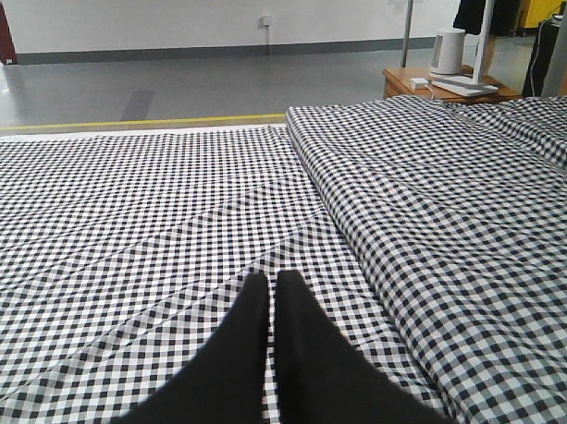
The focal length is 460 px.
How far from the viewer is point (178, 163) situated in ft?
4.062

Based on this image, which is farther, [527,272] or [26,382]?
[527,272]

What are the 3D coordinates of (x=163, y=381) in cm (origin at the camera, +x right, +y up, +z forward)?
(-16.4, -23.0, 63.3)

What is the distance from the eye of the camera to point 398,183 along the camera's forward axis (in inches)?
36.80

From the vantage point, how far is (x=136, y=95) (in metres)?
3.562

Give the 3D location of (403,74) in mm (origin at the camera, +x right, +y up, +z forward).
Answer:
(531, 609, 2010)

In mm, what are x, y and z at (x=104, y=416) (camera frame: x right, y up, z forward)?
(-227, -258, 590)

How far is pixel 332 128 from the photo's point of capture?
1.250 m

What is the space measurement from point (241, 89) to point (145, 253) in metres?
3.001

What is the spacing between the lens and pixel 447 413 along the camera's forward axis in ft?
1.879

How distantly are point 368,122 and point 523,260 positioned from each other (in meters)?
0.659

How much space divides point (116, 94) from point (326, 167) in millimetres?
3016

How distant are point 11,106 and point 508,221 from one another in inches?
143.52

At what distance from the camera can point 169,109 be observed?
325.9cm

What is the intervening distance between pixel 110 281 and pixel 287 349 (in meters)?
0.794

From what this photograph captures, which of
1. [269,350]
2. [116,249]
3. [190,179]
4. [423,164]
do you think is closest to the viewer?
[269,350]

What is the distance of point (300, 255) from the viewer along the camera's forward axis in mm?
874

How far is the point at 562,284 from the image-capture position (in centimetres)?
64.3

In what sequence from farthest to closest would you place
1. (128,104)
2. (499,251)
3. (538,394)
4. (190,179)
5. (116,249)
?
(128,104) → (190,179) → (116,249) → (499,251) → (538,394)

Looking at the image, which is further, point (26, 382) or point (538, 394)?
point (26, 382)

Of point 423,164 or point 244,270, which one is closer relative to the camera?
point 244,270

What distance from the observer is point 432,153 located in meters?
1.065

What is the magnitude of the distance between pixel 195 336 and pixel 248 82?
339.4cm
